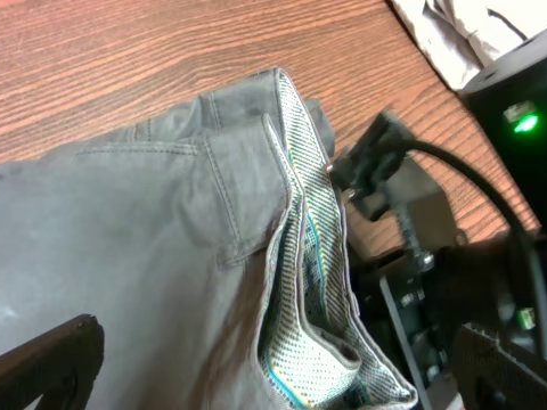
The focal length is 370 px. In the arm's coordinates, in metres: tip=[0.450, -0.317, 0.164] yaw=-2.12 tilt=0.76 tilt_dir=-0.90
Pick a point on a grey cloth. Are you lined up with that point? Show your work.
Grey cloth: pixel (117, 229)
Where the gripper would land, going straight down: (202, 314)
Offset right in the image ≈ -0.058 m
Offset up in the image ≈ 0.052 m
Image right, in the arm's axes = (cos(yaw), sin(yaw)) = (cos(-2.12), sin(-2.12)) = (-0.522, -0.853)
Image up, in the arm's axes = (-sin(yaw), cos(yaw)) = (0.853, -0.522)
Move = offset right × image right + offset up × image up = -0.058 × (-0.522, -0.853) + 0.052 × (0.853, -0.522) = (0.075, 0.022) m
Target = tip + move = (0.450, -0.317) + (0.075, 0.022) = (0.525, -0.295) m
Length of the move = √(0.075² + 0.022²) = 0.078 m
Lined up (within 0.02 m)? 0.078 ≥ 0.02, so no
